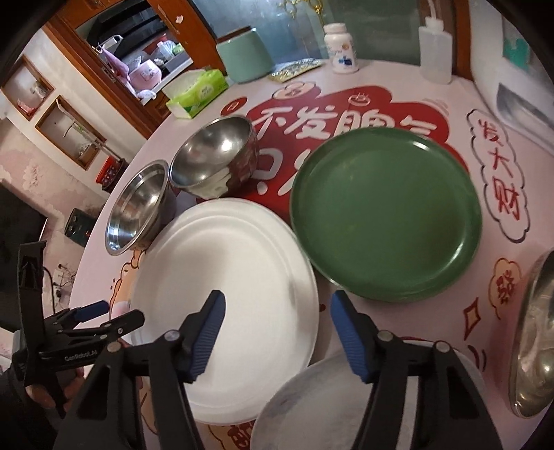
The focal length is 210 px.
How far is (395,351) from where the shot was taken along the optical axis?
0.063 metres

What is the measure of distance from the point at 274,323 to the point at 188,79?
53.7 cm

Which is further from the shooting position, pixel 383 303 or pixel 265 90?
pixel 265 90

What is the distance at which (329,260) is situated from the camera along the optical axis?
0.529ft

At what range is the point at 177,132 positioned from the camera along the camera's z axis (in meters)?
0.399

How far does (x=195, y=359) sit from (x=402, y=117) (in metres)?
0.312

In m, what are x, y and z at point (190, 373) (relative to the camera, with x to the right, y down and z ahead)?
(-0.032, 0.050, 0.061)

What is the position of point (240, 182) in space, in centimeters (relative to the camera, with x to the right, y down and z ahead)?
(-3.9, -5.8, 21.2)

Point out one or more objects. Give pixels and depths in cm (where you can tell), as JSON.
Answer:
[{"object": "green plate", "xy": [384, 215], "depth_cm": 16.4}, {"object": "grey marbled plate", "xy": [329, 408], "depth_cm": 12.0}, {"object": "pill bottle", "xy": [341, 48]}, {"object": "teal canister", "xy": [246, 55]}, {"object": "squeeze bottle", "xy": [434, 48]}]

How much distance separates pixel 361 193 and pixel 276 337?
0.145m

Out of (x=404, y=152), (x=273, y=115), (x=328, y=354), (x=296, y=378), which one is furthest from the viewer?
(x=273, y=115)

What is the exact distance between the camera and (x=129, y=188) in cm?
27.9

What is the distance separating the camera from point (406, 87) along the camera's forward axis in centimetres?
22.6

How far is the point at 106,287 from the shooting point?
280 mm

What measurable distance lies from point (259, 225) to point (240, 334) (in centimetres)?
10.0

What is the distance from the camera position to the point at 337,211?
181 millimetres

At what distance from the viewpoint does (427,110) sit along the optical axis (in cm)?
19.6

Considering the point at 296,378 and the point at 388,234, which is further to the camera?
the point at 388,234
